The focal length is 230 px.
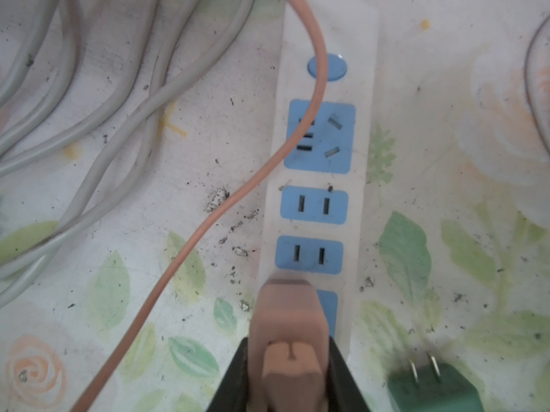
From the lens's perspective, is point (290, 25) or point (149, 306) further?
point (149, 306)

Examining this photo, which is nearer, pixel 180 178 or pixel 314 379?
pixel 314 379

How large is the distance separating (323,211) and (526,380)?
162 millimetres

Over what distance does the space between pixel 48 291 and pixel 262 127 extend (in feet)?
0.56

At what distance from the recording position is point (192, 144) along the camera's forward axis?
6.11 inches

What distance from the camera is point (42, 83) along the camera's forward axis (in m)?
0.17

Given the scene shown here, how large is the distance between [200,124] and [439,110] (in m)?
0.15

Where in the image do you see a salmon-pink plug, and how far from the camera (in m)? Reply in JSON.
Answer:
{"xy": [290, 321], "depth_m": 0.070}

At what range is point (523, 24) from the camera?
0.14m

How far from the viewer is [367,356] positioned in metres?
0.14

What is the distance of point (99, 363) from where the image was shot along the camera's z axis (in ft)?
0.50

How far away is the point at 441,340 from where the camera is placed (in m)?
0.13

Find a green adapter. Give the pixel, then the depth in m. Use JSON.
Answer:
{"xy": [436, 389], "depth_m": 0.115}

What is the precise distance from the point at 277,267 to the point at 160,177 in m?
0.10

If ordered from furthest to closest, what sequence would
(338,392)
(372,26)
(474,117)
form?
(474,117) → (372,26) → (338,392)

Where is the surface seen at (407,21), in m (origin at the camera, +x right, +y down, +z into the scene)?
(0.085, -0.110, 0.149)

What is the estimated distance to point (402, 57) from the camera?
0.15m

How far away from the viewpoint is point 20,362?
0.511ft

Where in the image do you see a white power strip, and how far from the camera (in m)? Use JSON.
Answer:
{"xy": [354, 200], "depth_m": 0.116}

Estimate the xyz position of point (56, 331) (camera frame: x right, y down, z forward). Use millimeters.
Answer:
(-142, 77, 155)
